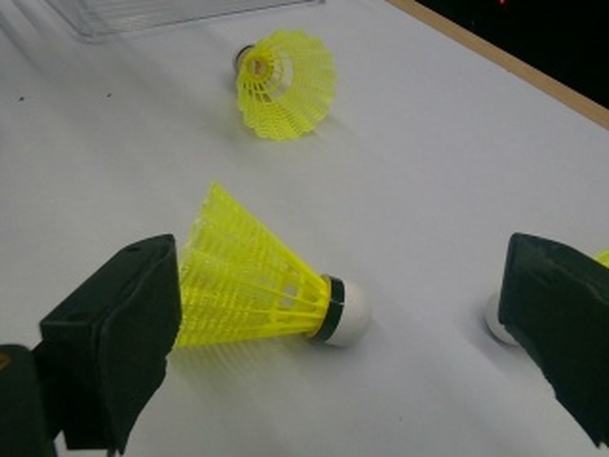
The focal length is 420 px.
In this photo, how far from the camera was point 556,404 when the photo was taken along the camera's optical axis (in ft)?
0.577

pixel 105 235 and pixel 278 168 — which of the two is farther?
pixel 278 168

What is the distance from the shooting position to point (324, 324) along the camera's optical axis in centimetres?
15.7

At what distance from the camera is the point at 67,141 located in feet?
0.746

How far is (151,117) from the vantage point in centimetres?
25.5

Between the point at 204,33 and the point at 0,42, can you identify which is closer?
the point at 0,42

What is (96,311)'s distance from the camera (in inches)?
2.45

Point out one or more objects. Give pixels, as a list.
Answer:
- clear plastic tray (149,16)

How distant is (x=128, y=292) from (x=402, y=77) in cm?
33.3

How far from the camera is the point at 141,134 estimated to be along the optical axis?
242mm

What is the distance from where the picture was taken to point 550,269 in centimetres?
7.6

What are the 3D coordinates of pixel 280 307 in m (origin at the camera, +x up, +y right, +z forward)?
(-0.028, -0.009, 0.150)

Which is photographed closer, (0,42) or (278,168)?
(278,168)

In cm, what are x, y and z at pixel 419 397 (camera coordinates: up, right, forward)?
(-6.8, 4.7, 16.7)

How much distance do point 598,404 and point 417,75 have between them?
33.6 centimetres

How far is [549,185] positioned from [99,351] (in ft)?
0.987

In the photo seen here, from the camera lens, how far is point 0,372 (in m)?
0.056

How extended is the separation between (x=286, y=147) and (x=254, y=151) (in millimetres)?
21
